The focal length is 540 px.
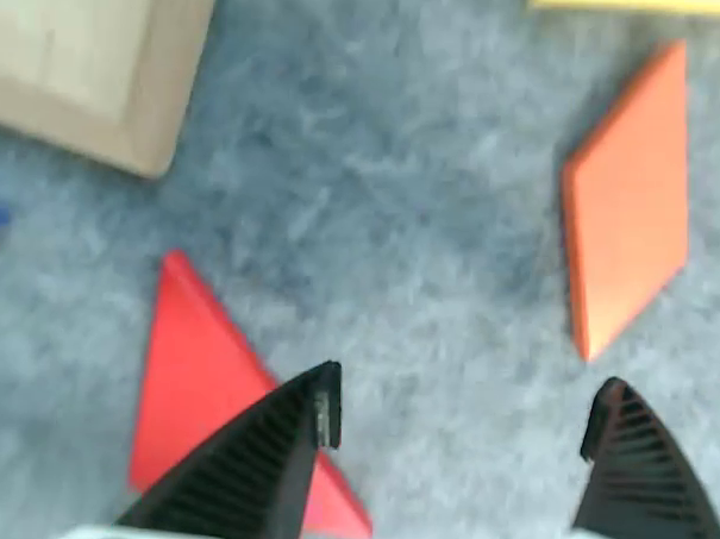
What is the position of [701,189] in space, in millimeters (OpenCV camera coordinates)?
(84, -20, 130)

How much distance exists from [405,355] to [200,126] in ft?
0.25

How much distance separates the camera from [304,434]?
0.10 meters

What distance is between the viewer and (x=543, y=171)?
128 mm

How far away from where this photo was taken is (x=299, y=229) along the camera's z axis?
0.13 metres

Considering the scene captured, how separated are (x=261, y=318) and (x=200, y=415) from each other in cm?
3.0

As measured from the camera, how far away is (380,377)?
0.14m

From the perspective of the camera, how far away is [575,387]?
14.5cm

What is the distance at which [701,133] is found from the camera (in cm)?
12.7

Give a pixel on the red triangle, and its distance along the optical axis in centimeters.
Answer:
[194,371], 13.6 centimeters

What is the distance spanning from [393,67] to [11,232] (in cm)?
9.9

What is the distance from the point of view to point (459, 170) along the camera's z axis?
0.420ft

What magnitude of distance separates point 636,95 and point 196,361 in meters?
0.12

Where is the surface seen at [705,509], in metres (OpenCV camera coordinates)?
(0.051, 0.036, 0.078)

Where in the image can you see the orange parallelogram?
(628, 200)

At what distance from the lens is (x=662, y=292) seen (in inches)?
5.40
